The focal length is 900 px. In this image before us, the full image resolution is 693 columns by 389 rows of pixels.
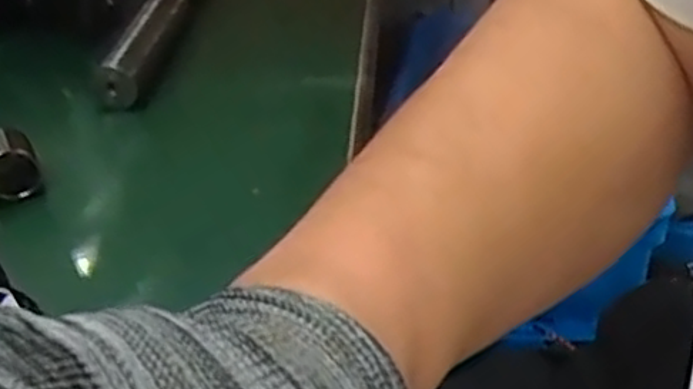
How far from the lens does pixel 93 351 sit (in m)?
0.152

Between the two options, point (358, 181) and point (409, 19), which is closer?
point (358, 181)

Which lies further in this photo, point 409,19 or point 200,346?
point 409,19

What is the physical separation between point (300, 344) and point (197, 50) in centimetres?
36.8

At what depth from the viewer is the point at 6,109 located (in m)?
0.534

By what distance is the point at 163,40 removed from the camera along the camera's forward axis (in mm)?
506

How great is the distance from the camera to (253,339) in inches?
7.14

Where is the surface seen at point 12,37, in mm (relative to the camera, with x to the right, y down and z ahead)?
(-200, -93, 544)

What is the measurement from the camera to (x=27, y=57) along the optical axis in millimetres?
536

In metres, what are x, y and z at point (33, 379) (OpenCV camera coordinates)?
(-0.050, 0.030, 0.143)

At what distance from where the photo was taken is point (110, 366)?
0.151 metres

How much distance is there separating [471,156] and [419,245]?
40 mm

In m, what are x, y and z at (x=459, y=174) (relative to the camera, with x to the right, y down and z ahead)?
(0.032, -0.005, 0.256)

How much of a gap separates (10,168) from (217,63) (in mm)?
180

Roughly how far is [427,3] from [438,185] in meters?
0.416

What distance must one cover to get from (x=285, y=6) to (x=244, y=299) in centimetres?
41.0

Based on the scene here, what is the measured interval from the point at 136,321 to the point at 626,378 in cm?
30.6

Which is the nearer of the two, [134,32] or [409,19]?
[134,32]

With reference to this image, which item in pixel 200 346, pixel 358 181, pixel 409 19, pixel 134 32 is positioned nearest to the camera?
pixel 200 346

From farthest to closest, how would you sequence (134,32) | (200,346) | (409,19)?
1. (409,19)
2. (134,32)
3. (200,346)

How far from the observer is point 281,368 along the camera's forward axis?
0.179m

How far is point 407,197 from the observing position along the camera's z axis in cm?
24.8

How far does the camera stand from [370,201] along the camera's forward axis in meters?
0.249
